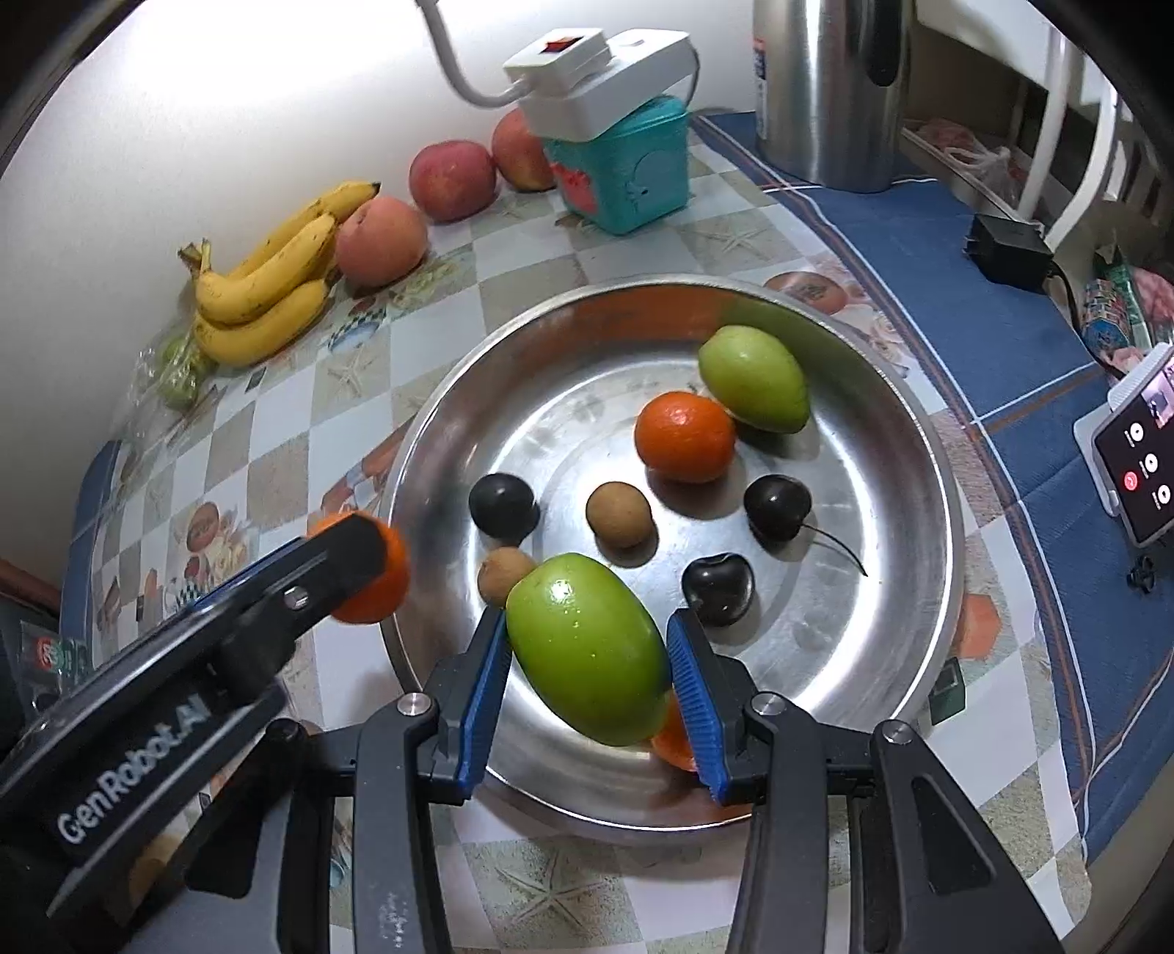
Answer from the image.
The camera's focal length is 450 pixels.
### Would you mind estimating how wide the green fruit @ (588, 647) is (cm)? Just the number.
3.4

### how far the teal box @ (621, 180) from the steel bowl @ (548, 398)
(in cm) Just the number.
14.5

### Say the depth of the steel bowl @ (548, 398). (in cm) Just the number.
21.3

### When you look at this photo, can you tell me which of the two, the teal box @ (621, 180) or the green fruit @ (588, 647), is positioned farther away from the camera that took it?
teal box

